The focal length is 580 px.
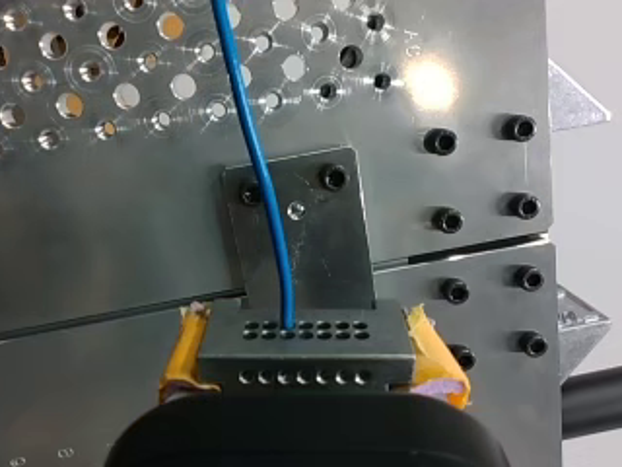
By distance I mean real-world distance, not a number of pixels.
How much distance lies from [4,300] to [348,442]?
18.7 cm

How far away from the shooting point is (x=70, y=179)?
210mm

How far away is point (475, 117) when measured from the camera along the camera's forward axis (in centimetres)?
22.1

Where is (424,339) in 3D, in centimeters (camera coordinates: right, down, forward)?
(2.3, 2.2, 12.0)

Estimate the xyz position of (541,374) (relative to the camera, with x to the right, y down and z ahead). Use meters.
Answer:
(0.098, 0.060, 0.252)

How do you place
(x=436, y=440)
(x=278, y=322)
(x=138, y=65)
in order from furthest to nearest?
(x=138, y=65) > (x=278, y=322) > (x=436, y=440)

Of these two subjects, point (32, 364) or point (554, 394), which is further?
point (554, 394)

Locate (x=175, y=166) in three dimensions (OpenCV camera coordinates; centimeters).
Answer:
(-4.9, -2.4, 21.3)

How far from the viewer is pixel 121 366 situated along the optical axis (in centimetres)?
23.0

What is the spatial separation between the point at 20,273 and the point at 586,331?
24.0cm

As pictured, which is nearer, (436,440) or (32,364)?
(436,440)

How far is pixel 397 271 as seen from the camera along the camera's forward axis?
0.762 ft

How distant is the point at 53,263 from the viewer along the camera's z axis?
217mm

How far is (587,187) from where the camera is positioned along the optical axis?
275 millimetres

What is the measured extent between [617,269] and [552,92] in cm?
10.6

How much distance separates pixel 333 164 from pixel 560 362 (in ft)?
0.478

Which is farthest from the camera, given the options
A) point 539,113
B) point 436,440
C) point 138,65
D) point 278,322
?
point 539,113

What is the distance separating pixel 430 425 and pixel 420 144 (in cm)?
15.6

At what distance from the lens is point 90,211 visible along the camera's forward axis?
213 millimetres

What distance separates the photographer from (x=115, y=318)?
0.225m

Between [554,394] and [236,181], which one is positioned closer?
[236,181]

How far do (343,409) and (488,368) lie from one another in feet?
0.609

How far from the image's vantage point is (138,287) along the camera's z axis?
0.731 feet
